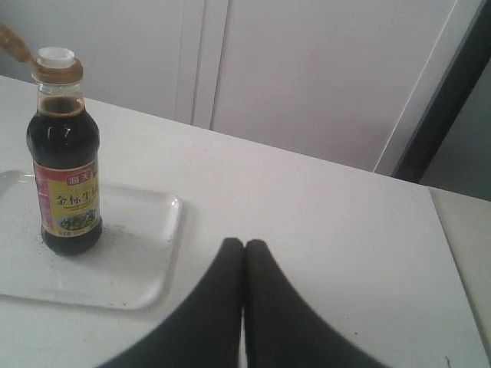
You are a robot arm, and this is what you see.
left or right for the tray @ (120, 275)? left
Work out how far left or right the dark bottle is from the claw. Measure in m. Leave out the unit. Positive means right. -0.169
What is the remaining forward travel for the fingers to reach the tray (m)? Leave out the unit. 0.270
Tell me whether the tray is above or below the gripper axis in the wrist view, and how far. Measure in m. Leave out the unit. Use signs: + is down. 0.200
